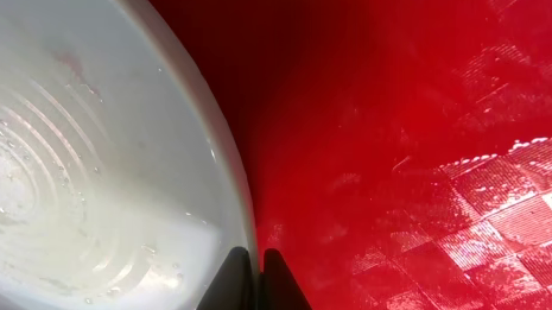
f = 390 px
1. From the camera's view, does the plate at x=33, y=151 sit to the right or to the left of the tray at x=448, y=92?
left
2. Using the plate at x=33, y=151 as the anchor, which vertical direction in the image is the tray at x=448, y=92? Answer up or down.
up
